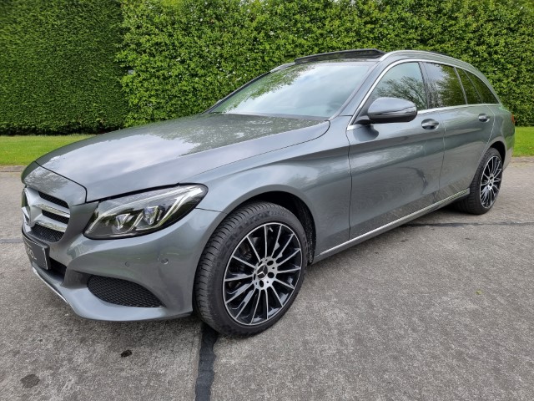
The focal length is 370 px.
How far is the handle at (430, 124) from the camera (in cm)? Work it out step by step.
Edge pixels: (421, 124), (439, 124)
Real size ~ 12.2 cm
Size in pixels = 439 - 421 = 18 px
Distance from the camera = focal length * real size / size in pixels = 370 * 12.2 / 18 = 250.8 cm
